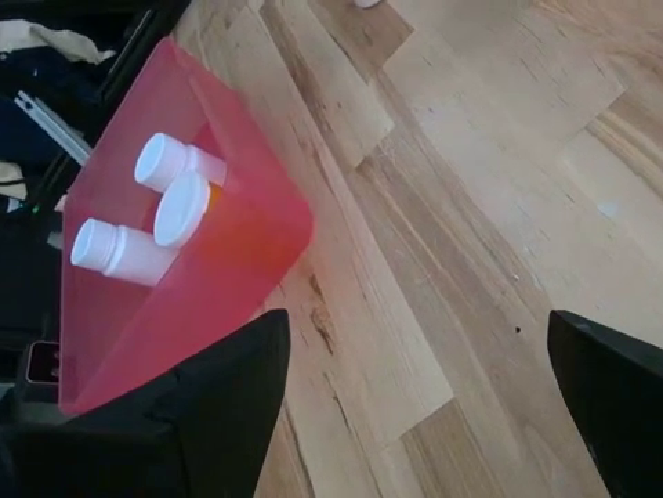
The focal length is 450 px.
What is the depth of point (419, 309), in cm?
20.3
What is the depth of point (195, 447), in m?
0.061
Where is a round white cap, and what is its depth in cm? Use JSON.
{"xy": [184, 201], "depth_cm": 24.2}
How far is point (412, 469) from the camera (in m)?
0.180
